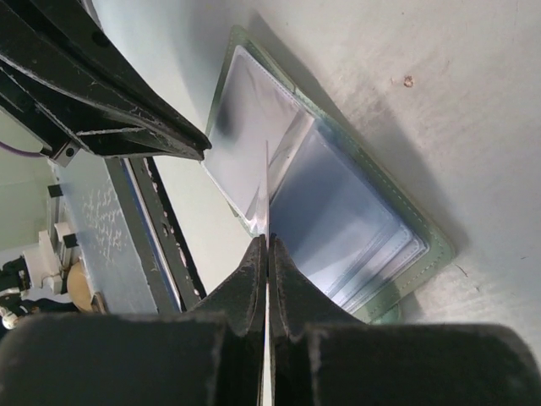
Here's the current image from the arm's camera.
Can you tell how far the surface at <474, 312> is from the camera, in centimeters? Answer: The depth is 13.6 cm.
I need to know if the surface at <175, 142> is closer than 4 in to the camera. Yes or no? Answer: No
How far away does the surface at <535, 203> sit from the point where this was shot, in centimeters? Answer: That's 11.3 cm.
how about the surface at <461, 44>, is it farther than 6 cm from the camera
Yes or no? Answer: Yes
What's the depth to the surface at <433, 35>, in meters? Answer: Around 0.127 m.
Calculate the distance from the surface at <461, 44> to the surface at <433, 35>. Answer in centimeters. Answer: Straight line: 1.1 cm.
